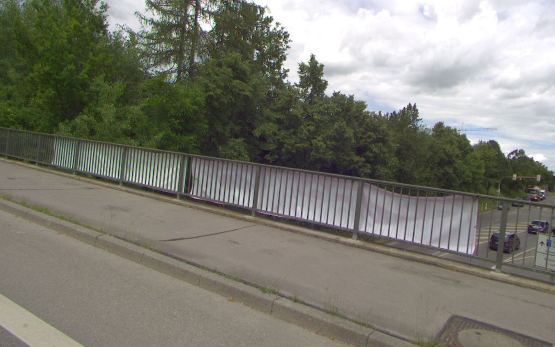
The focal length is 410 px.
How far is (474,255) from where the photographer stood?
560 cm

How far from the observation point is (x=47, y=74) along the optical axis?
628 inches

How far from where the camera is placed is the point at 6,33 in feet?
63.5

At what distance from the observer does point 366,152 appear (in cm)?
3615

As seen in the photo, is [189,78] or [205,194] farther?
[189,78]

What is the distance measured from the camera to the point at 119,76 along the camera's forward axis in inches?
868

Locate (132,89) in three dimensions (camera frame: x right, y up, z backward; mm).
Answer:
(-7223, 4063, -21083)

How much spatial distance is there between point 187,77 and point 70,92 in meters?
8.66

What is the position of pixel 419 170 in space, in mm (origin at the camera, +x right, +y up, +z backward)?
(15621, 346, -43324)

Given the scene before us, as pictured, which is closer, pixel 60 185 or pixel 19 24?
pixel 60 185

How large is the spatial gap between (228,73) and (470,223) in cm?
1649

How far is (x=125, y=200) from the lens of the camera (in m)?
9.09

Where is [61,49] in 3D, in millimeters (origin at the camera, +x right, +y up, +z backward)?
(-8047, 4465, -15876)

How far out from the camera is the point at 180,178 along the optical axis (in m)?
9.16

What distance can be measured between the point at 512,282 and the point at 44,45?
29.3m

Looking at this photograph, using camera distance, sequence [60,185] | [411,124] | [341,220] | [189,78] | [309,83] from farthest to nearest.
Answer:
1. [411,124]
2. [309,83]
3. [189,78]
4. [60,185]
5. [341,220]

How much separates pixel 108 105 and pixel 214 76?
6.15 metres

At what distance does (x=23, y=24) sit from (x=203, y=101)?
8.64 meters

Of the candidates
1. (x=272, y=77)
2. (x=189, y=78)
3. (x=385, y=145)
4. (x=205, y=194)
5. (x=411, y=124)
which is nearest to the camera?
(x=205, y=194)

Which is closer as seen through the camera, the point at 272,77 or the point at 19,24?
the point at 19,24

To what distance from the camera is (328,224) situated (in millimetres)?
7109

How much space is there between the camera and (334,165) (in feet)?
113

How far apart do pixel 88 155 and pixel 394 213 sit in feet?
28.9
